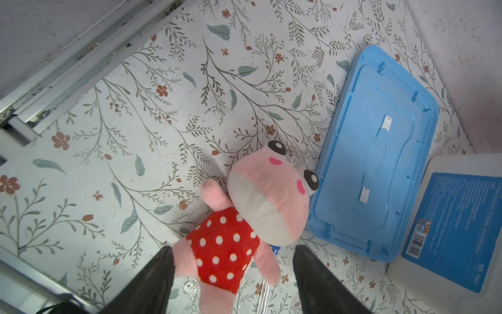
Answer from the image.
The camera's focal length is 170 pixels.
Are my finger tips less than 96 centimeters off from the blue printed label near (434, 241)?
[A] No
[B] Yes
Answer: [B] Yes
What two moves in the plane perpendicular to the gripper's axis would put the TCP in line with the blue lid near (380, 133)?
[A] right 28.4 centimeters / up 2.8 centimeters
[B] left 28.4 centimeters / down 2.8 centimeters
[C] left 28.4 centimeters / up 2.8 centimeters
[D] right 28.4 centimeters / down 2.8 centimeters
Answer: [D] right 28.4 centimeters / down 2.8 centimeters
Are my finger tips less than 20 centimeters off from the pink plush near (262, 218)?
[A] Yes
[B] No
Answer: [A] Yes
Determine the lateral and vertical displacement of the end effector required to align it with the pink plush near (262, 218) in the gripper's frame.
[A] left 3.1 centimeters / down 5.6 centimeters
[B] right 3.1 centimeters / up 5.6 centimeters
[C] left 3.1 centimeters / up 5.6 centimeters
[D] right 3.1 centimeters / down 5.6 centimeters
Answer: [D] right 3.1 centimeters / down 5.6 centimeters
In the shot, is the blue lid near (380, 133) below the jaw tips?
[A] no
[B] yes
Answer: [A] no
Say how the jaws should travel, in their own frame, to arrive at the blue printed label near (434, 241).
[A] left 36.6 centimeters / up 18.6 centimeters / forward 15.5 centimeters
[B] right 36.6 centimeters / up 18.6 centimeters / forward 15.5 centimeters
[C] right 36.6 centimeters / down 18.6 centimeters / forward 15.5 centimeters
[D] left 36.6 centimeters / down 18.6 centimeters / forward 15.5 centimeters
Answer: [C] right 36.6 centimeters / down 18.6 centimeters / forward 15.5 centimeters
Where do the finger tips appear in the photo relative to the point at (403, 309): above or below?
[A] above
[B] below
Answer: [A] above
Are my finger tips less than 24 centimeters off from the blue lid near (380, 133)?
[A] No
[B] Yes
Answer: [A] No
